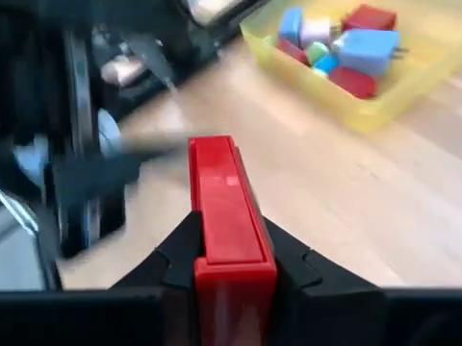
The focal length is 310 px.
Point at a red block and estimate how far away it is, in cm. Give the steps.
Position in the image: (353, 81)
Edges: (330, 72), (375, 91)
Size in the image = √((375 - 330)² + (91 - 72)²) = 49 px
True size ≈ 6.3 cm
Distance = focal length × true size / size in the image = 310 × 6.3 / 49 = 39.9 cm
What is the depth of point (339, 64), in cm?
42.5
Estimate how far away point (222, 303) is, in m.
0.069
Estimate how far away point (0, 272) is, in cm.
48.2
